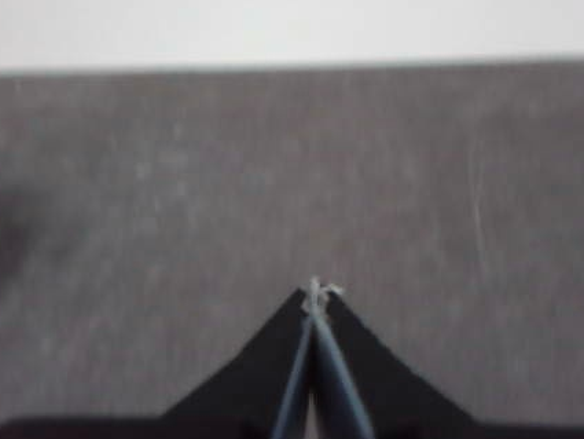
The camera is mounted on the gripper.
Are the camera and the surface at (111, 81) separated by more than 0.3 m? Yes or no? Yes.
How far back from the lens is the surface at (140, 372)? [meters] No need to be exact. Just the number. 0.34
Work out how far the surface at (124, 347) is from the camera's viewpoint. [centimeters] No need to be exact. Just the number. 36
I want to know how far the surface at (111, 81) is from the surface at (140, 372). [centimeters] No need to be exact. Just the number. 47
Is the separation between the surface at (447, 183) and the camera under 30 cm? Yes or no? No.
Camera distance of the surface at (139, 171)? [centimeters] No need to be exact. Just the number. 53
